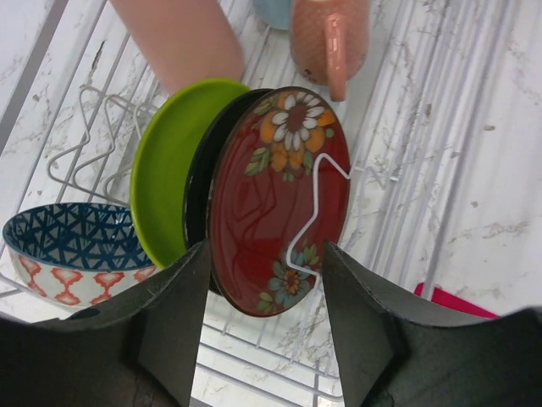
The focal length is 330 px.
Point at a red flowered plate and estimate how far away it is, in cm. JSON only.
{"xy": [260, 203], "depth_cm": 22.0}
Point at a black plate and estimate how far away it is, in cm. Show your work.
Location: (207, 153)
Edges: (183, 233), (245, 93)
Apparent size = sqrt((245 - 183)**2 + (233 - 93)**2) = 153 px
True size ~ 8.9 cm
Distance = focal length * true size / apparent size = 330 * 8.9 / 153 = 19.2 cm
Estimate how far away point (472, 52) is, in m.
0.310
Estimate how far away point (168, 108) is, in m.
0.196
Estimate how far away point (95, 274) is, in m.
0.197
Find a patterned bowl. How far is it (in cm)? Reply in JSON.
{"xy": [78, 253], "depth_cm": 27.8}
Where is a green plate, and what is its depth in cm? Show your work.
Location: (175, 131)
Edges: (143, 247), (208, 80)
Apparent size = sqrt((208 - 143)**2 + (247 - 80)**2) = 179 px
True size ~ 11.3 cm
Distance = focal length * true size / apparent size = 330 * 11.3 / 179 = 20.8 cm
